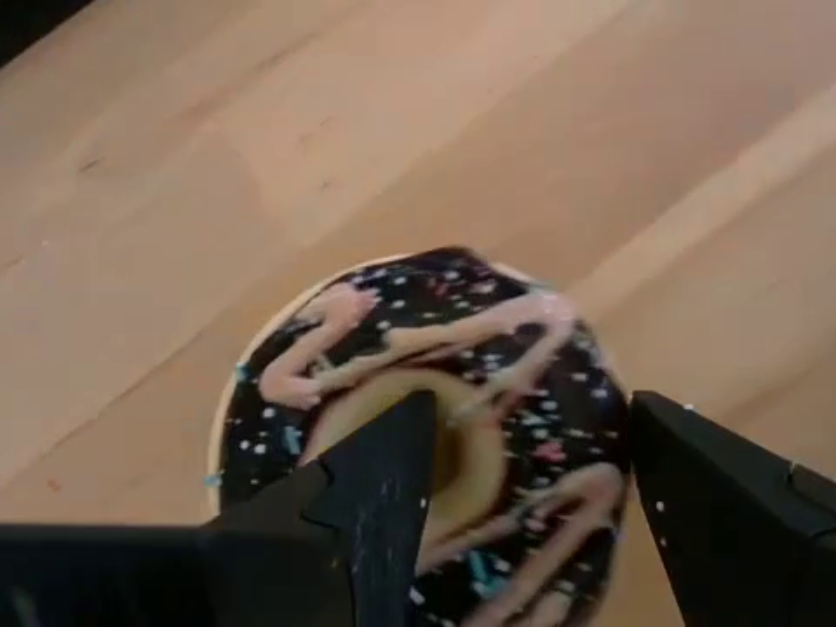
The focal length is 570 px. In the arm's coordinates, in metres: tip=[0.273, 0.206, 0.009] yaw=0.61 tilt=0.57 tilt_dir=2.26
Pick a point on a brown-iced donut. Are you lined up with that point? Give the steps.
Brown-iced donut: pixel (434, 321)
Spot straight below the gripper: (517, 417)
Gap right in the picture: about -0.015 m
Gap up in the picture: about 0.017 m
Picture right, in the arm's axes = (cos(yaw), sin(yaw)) = (cos(0.61), sin(0.61)) = (0.820, 0.573)
Picture up, in the arm's axes = (-sin(yaw), cos(yaw)) = (-0.573, 0.820)
Move = gap right * picture right + gap up * picture up = -0.015 * (0.820, 0.573) + 0.017 * (-0.573, 0.820) = (-0.022, 0.005) m
New position = tip + move = (0.273, 0.206) + (-0.022, 0.005) = (0.251, 0.211) m
Length of the move = sqrt((-0.022)^2 + 0.005^2) = 0.023 m
Lined up (within 0.02 m)? 0.023 >= 0.02, so no
